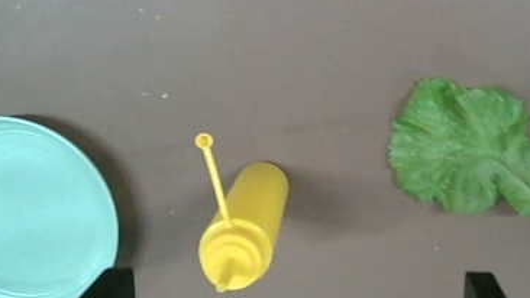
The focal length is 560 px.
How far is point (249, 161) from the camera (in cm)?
50.0
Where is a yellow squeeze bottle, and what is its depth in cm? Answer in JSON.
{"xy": [241, 236], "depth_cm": 35.3}
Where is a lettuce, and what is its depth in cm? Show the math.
Location: (462, 151)
Opposite edges: (468, 213), (487, 88)
Apparent span = sqrt((487 - 468)^2 + (213 - 88)^2) = 126 px
True span: about 10.9 cm
Distance from the camera = focal length * true span / apparent span = 560 * 10.9 / 126 = 48.4 cm
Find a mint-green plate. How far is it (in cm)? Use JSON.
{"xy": [6, 214], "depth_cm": 50.9}
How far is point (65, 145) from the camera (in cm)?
48.3
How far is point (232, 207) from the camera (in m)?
0.388
